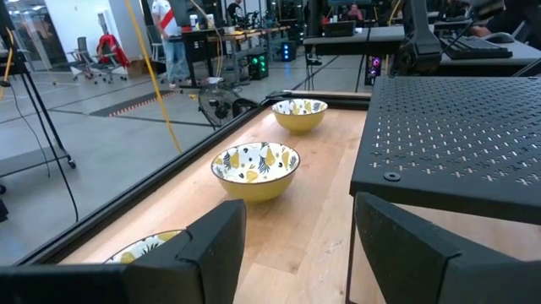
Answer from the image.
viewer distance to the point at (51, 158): 231.3 cm
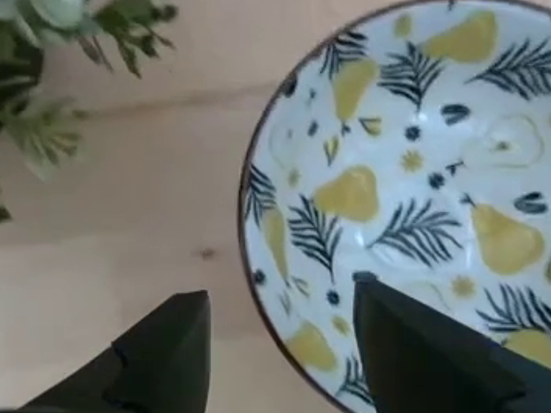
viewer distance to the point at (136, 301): 19.4 cm
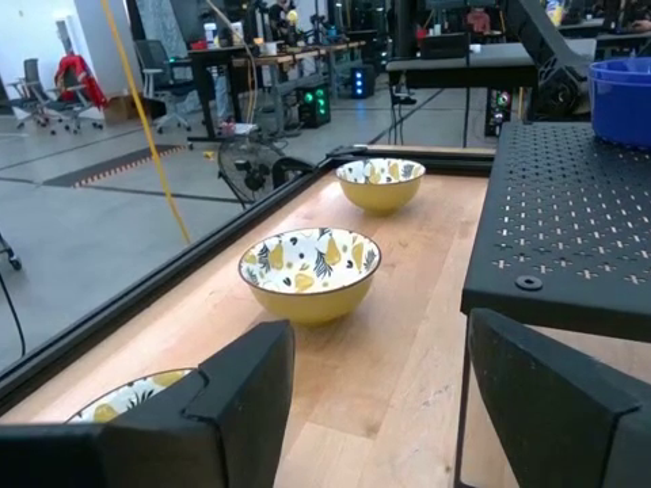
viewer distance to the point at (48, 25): 533.0 cm
